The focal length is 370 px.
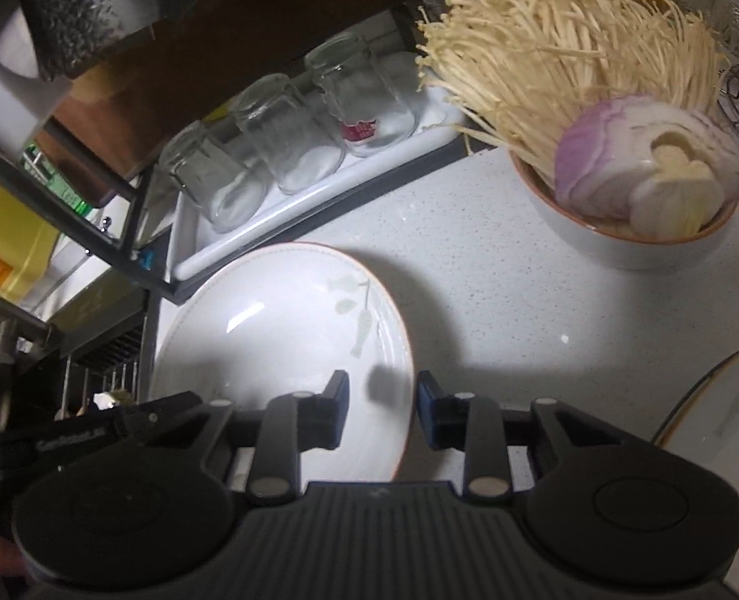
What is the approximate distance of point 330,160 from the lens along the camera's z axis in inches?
11.12

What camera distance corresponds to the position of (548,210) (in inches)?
5.29

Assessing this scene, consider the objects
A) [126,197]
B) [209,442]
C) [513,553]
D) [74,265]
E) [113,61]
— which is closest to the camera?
[513,553]

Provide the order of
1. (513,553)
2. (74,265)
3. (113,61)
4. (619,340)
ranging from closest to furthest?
(513,553) → (619,340) → (113,61) → (74,265)

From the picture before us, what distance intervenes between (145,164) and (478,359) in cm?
31.6

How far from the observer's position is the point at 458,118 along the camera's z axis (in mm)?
226

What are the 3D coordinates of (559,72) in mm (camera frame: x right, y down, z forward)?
(79, -95, 120)

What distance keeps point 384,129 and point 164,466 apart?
259 millimetres

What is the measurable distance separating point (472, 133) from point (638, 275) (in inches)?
4.66

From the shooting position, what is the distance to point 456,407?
0.320 feet

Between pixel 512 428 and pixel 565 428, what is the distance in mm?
14

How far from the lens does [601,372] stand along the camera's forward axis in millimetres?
155

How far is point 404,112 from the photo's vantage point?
257 millimetres

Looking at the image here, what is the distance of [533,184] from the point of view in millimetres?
139

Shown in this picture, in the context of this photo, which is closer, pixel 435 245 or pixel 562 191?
pixel 562 191

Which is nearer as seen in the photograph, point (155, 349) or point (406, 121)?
point (406, 121)

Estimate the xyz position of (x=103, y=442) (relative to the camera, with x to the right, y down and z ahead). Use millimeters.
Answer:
(-124, 68, 132)

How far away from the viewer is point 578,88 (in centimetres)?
12.0

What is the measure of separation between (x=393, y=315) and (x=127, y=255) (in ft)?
0.743

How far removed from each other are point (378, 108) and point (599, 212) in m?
0.190

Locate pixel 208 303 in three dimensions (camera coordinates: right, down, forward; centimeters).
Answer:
(-11.0, 0.3, 23.9)

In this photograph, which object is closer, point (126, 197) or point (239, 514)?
point (239, 514)

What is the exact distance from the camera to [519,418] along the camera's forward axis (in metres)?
0.086
